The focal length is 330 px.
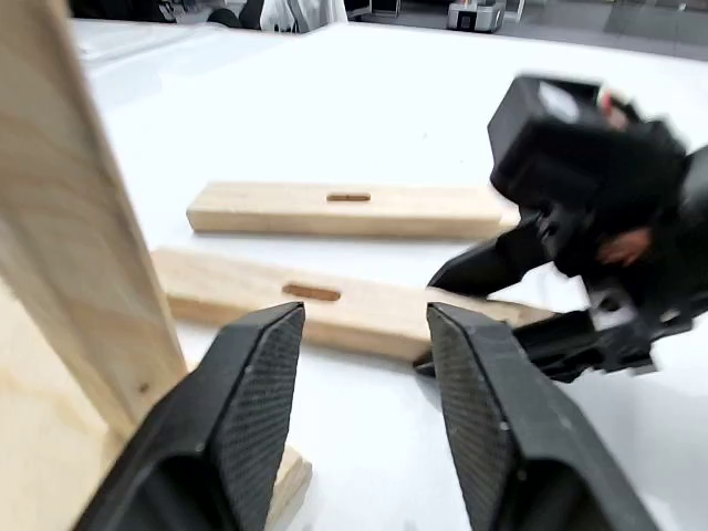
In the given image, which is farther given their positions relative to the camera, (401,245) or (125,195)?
(401,245)

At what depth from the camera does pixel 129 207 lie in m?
0.070

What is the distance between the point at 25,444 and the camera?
12.9 cm

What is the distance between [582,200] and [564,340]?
5.6 centimetres

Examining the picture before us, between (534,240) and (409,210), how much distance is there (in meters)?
0.097

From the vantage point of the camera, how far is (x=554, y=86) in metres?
0.107

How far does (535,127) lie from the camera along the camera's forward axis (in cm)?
9.6

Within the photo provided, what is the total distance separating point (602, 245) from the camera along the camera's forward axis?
122 mm

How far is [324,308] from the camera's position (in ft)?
0.572

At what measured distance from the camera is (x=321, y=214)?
238mm

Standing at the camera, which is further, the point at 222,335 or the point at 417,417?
the point at 417,417

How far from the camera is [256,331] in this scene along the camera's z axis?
7.2 centimetres

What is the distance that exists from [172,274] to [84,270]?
12.5cm

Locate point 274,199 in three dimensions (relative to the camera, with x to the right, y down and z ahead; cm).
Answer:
(-6.4, -6.7, 25.0)

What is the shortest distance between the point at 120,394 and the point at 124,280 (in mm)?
46

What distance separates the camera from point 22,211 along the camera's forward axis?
65 mm

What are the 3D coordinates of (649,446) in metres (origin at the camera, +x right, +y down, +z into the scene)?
(0.123, 0.067, 0.142)

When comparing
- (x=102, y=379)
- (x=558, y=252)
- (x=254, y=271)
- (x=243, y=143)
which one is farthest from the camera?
(x=243, y=143)

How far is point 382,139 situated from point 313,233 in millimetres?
154

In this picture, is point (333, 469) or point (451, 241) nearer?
point (333, 469)

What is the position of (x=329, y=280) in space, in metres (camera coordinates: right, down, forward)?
(-0.018, -0.005, 0.186)

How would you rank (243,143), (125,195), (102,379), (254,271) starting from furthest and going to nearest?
(243,143) > (254,271) > (102,379) > (125,195)

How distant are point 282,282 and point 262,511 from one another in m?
0.127
